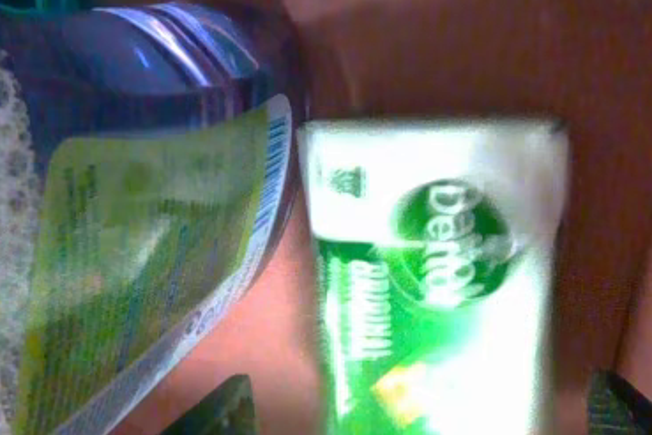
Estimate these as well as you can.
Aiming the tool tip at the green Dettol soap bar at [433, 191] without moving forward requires 0.005 m right and 0.023 m up.
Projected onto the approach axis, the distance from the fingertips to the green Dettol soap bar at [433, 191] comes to 0.035 m.
